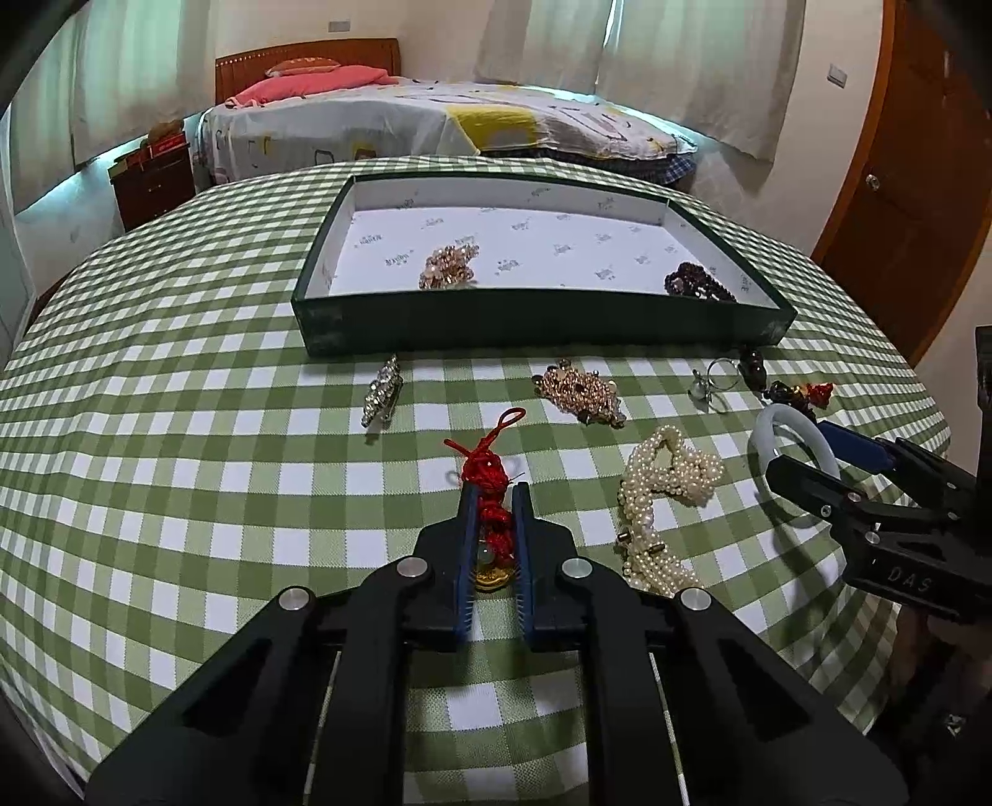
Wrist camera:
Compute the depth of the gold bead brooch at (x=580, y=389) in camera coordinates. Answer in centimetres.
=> 17.6 centimetres
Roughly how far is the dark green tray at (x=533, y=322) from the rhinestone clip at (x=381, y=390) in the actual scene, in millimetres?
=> 80 millimetres
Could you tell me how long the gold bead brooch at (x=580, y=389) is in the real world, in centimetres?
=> 4.4 centimetres
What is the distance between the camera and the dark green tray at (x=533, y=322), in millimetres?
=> 185 millimetres
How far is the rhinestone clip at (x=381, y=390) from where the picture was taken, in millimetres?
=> 157 millimetres
